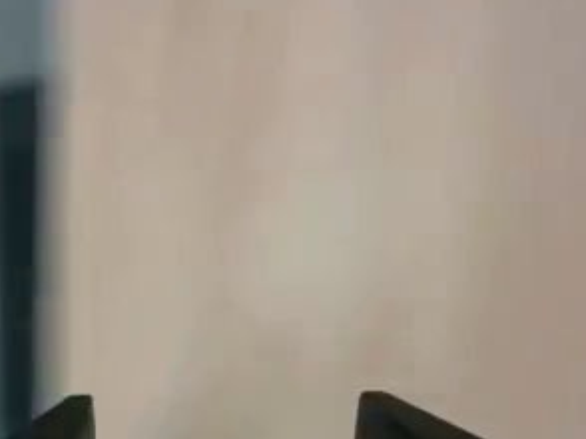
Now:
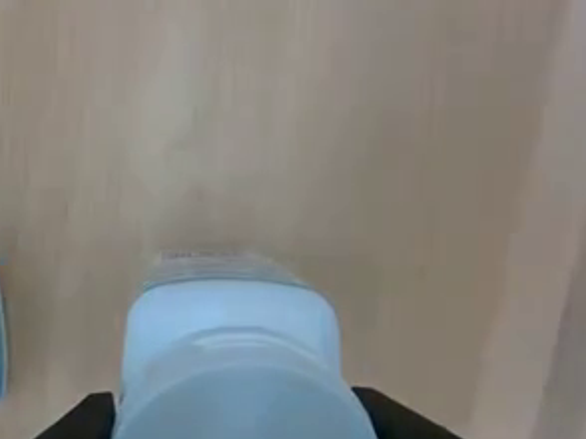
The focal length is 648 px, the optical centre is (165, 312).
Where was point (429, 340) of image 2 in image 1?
out of view
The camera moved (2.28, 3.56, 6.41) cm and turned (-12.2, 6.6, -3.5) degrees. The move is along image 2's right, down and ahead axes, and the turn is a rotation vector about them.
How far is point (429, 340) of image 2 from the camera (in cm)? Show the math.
Same point in image 1: out of view, so can't triangulate
Depth by eye: about 30.4 cm
